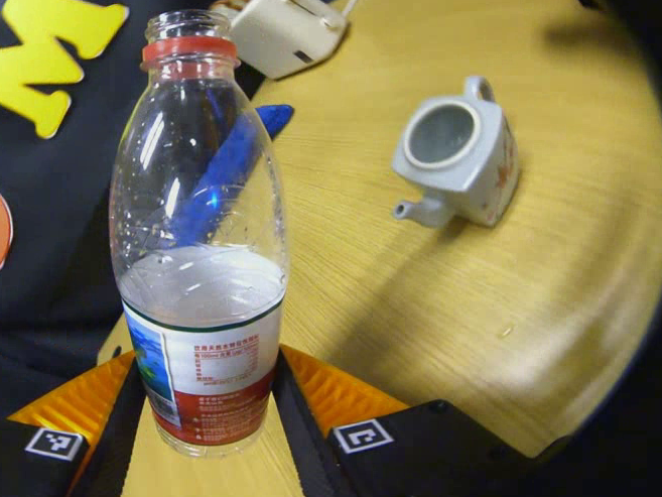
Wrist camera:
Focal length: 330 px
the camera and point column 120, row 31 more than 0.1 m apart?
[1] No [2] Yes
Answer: 2
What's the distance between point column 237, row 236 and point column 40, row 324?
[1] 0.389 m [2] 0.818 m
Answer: 2
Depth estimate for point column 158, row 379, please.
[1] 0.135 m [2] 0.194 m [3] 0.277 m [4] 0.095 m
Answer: 4
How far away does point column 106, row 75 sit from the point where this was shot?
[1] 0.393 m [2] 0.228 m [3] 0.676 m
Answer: 1
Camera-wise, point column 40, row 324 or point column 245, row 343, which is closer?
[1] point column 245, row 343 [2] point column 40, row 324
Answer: 1
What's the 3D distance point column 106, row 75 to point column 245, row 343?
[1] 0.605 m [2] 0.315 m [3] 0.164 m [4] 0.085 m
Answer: 1
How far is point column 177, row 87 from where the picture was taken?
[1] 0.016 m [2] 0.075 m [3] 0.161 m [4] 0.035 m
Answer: 2
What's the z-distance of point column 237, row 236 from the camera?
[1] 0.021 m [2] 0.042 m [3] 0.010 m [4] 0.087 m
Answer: 4
